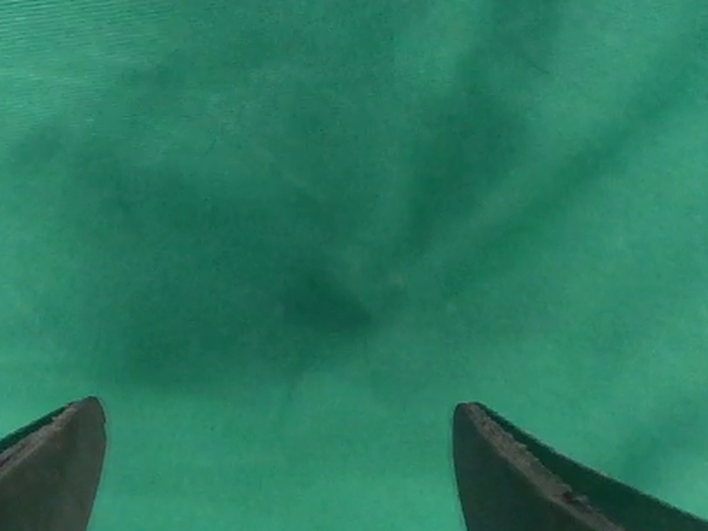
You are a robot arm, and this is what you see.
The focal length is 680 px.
How long is a straight line from the fingertips to the green cloth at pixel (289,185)?
49 mm.
